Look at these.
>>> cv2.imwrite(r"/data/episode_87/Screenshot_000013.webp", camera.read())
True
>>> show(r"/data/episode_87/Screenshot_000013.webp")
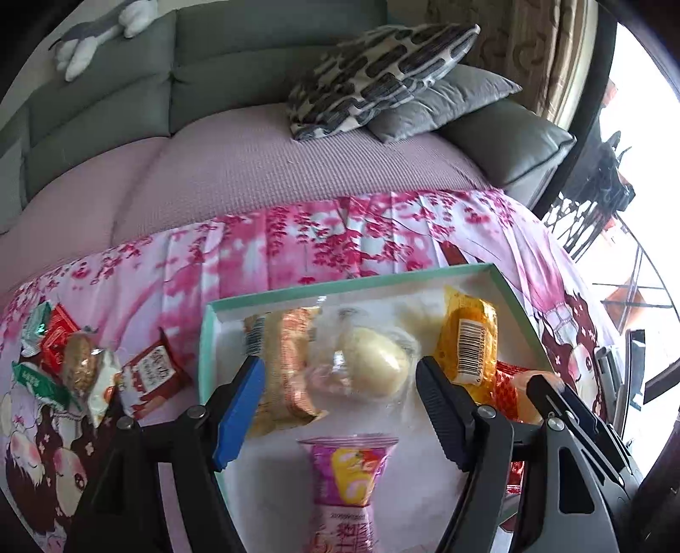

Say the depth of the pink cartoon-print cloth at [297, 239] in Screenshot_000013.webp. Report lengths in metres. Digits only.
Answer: 0.29
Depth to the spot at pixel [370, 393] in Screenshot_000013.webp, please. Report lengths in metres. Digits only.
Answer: 0.16
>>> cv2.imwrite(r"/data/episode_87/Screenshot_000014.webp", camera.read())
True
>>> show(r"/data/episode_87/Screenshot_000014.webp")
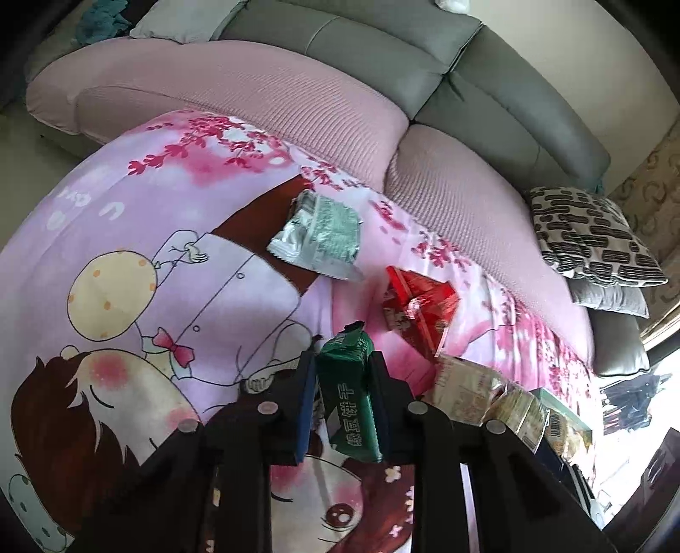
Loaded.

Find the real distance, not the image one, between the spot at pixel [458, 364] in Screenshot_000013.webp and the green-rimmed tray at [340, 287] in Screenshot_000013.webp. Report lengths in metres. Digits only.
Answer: 0.11
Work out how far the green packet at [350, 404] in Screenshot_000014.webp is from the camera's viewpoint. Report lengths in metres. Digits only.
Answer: 0.11
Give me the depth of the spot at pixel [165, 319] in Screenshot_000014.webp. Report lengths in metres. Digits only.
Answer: 0.12
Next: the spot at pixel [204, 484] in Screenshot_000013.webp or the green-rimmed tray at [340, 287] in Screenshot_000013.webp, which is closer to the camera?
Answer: spot at pixel [204, 484] in Screenshot_000013.webp
